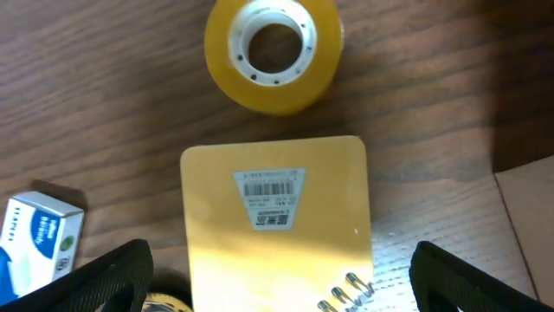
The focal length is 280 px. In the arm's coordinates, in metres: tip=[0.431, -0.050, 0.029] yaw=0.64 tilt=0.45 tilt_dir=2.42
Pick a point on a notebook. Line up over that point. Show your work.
Notebook: at (275, 216)
Going straight down, the gripper lands at: (281, 235)
Offset right in the image ≈ -0.003 m
Offset up in the image ≈ 0.008 m
Image right, in the arm's axes = (cos(yaw), sin(yaw)) = (cos(0.64), sin(0.64)) = (0.802, 0.597)
Image up, in the arm's axes = (-sin(yaw), cos(yaw)) = (-0.597, 0.802)
Move = offset right · image right + offset up · image up = -0.003 · (0.802, 0.597) + 0.008 · (-0.597, 0.802) = (-0.007, 0.005) m
Goal = tip + move = (0.431, -0.050) + (-0.007, 0.005) = (0.424, -0.045) m
Length of the move = √((-0.007)² + 0.005²) = 0.009 m
Lined up already (within 0.02 m)? 0.009 < 0.02, so yes
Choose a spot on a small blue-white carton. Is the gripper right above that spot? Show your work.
Small blue-white carton: at (40, 234)
Going straight down, the gripper lands at: (281, 235)
Offset right in the image ≈ -0.111 m
Offset up in the image ≈ -0.003 m
Image right, in the arm's axes = (cos(yaw), sin(yaw)) = (cos(0.64), sin(0.64)) = (0.802, 0.597)
Image up, in the arm's axes = (-sin(yaw), cos(yaw)) = (-0.597, 0.802)
Move = offset right · image right + offset up · image up = -0.111 · (0.802, 0.597) + (-0.003) · (-0.597, 0.802) = (-0.087, -0.069) m
Goal = tip + move = (0.431, -0.050) + (-0.087, -0.069) = (0.344, -0.119) m
Length of the move = √((-0.087)² + (-0.069)²) = 0.111 m
Lined up (within 0.02 m)? 0.111 ≥ 0.02, so no
